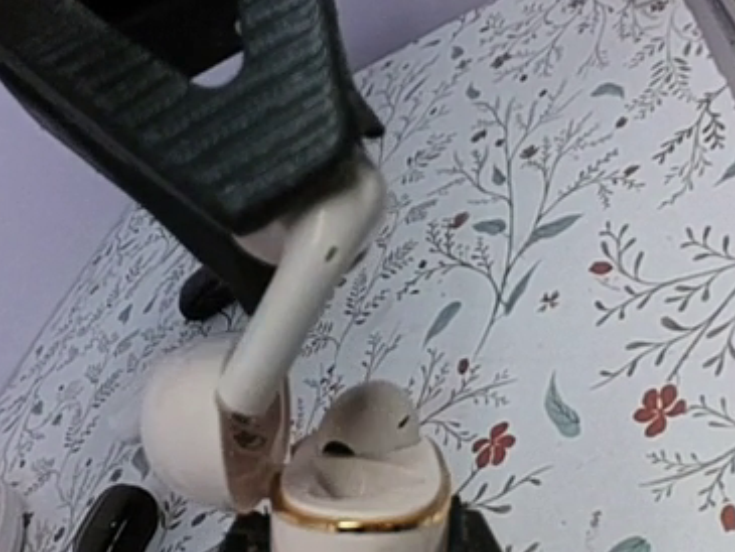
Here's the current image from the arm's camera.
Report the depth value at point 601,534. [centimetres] Point 601,534 sits about 19.3 centimetres away.
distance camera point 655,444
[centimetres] Maybe 20.3 centimetres.
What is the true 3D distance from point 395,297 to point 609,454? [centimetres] roughly 16.4 centimetres
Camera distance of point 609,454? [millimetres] It's about 213 millimetres away.
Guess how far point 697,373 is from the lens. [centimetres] Point 697,373 sits about 21.0 centimetres away.
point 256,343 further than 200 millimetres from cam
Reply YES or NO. NO.
